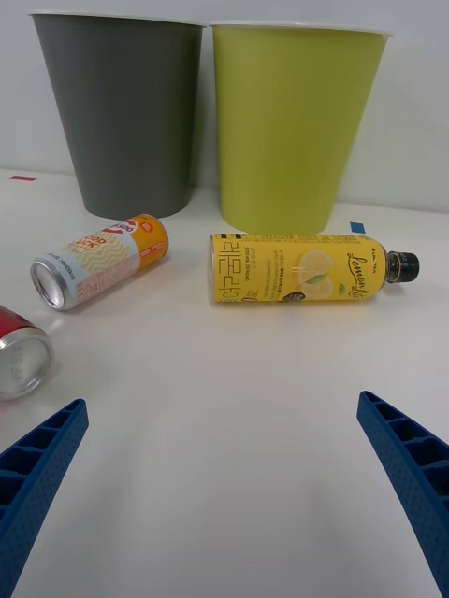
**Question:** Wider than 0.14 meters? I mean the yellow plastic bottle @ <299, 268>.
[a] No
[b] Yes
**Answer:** a

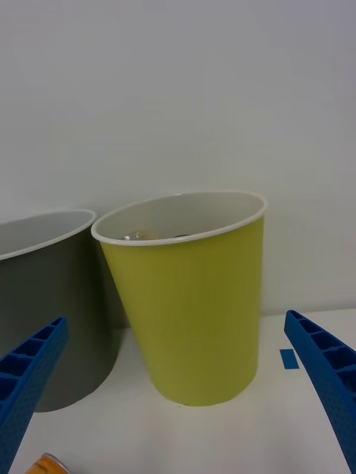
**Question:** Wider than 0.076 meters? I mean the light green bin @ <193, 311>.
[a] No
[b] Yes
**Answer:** b

